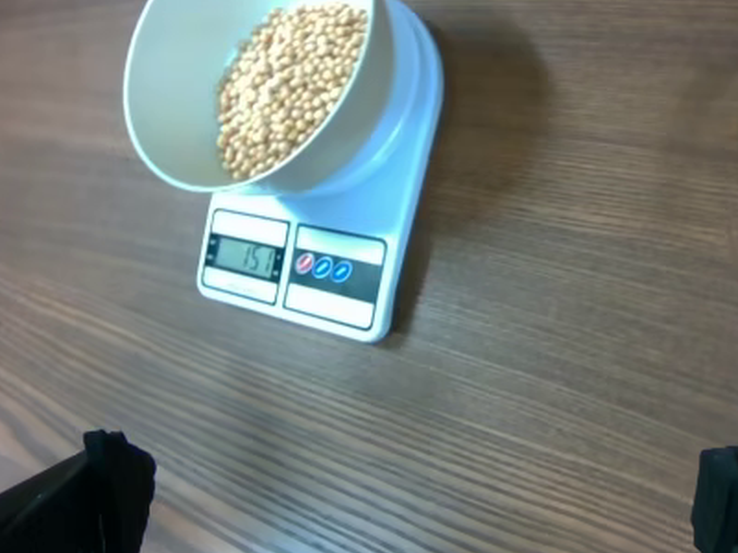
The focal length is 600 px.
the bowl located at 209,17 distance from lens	38.1cm
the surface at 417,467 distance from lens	34.8cm
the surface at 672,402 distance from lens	28.6cm
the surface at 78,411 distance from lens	49.4cm
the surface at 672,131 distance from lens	30.4cm
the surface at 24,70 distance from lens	60.9cm
